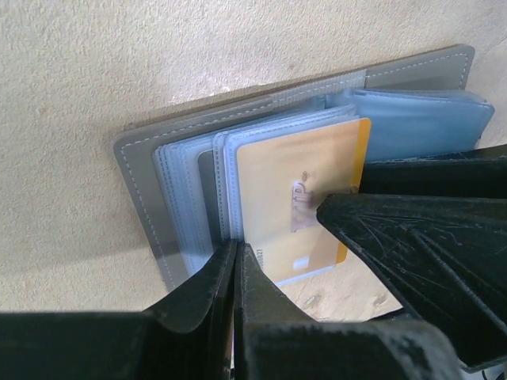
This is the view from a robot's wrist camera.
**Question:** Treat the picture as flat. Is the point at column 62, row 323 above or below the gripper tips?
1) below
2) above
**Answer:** 1

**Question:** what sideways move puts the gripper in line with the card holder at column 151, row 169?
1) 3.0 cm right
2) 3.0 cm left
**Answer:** 2

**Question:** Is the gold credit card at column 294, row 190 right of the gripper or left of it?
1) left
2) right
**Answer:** 2

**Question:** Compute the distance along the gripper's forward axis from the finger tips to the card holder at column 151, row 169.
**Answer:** 1.0 cm

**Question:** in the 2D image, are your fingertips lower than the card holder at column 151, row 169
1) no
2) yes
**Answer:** 2

